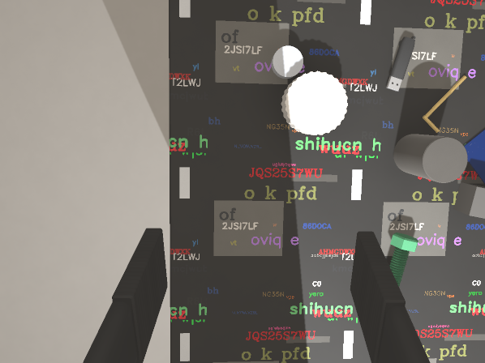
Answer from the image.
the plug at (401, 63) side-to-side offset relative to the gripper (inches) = 5.5 to the right
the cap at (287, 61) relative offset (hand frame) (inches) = 1.0 to the right, 0.8 up, 11.6 forward
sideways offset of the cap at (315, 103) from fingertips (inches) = 2.0 to the right
